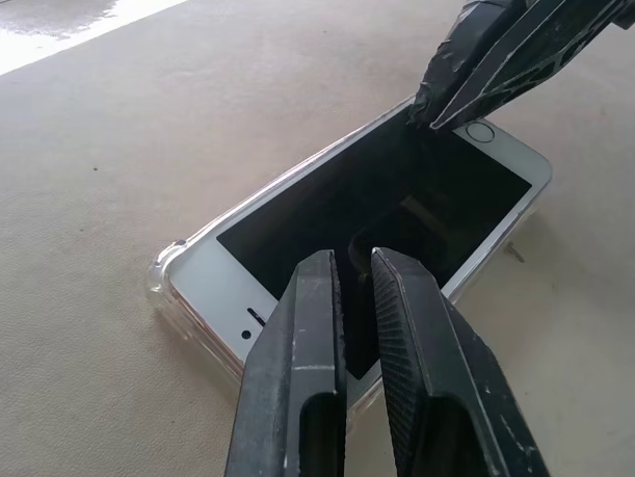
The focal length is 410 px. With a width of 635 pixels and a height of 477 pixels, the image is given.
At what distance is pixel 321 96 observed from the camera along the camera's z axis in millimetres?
168

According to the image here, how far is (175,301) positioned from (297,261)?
33 mm

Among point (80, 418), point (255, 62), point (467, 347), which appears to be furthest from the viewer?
point (255, 62)

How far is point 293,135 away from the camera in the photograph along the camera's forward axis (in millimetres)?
150

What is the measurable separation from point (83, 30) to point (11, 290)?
0.402ft

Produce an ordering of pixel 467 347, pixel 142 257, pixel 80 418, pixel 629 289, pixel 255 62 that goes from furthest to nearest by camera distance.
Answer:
pixel 255 62 > pixel 629 289 > pixel 142 257 > pixel 80 418 > pixel 467 347

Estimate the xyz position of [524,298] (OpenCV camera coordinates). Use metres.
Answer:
(0.066, 0.019, 0.130)

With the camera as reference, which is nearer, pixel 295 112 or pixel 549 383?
pixel 549 383

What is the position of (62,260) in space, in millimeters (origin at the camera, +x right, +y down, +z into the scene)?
(-67, 6, 107)

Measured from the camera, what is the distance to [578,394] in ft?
0.37

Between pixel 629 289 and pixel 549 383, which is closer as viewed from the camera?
pixel 549 383

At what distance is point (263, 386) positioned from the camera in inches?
2.37

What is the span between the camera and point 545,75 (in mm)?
121

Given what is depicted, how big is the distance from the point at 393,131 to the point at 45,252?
11.2cm

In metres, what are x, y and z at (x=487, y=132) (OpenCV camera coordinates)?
(0.061, -0.038, 0.147)

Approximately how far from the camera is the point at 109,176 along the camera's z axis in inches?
4.98

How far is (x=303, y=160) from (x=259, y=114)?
2.9 cm

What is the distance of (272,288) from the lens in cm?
10.6

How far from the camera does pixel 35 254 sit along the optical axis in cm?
10.7

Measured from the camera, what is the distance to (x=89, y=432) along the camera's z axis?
8.5 centimetres

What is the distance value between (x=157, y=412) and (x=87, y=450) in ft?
0.05

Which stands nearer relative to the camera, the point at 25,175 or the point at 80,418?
the point at 80,418
